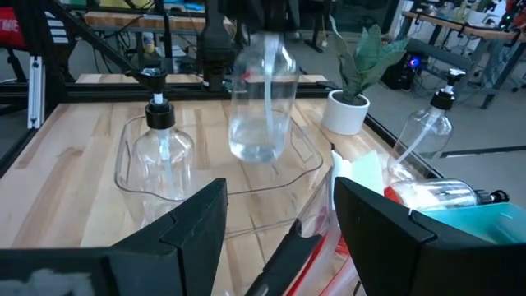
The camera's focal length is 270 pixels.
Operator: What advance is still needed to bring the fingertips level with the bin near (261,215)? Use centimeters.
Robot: 24.7 cm.
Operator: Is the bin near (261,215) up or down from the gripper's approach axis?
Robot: Down.
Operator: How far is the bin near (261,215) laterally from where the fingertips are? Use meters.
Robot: Left: 0.011 m.
